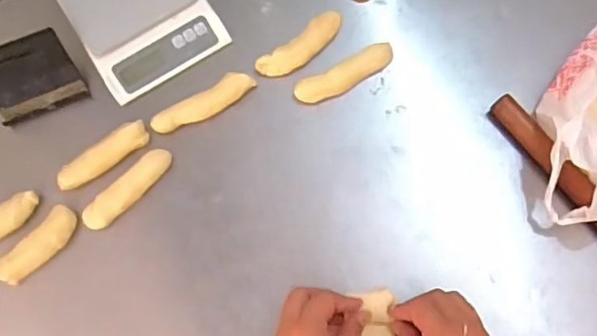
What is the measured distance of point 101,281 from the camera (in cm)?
59.6

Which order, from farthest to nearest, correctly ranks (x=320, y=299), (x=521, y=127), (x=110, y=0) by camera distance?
(x=110, y=0) → (x=521, y=127) → (x=320, y=299)

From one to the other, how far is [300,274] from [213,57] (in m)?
0.27

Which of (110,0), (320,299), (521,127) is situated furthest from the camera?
(110,0)

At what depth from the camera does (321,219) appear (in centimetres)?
59.6

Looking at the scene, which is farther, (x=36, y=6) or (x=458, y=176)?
(x=36, y=6)

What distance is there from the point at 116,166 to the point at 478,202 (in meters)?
0.40

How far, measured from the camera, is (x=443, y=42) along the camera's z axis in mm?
638

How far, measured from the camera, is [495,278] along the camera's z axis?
0.56 m

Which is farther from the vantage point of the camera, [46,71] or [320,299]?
[46,71]

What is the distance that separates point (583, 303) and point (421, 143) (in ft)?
0.78

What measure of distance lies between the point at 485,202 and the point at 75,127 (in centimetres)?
47.5

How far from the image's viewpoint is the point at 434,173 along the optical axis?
0.60 m

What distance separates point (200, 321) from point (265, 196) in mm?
150

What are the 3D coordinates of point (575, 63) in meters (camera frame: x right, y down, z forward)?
(0.298, -0.112, 0.567)

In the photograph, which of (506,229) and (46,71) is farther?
(46,71)

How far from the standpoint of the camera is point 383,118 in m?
0.62

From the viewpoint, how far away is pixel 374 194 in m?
0.60

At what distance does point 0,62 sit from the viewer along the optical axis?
615mm

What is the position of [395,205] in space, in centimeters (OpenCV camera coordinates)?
(10.7, 4.1, 59.2)

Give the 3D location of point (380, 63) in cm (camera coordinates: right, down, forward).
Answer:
(9.6, -12.2, 63.0)

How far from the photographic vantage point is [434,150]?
604mm

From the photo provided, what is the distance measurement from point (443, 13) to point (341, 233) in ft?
0.96
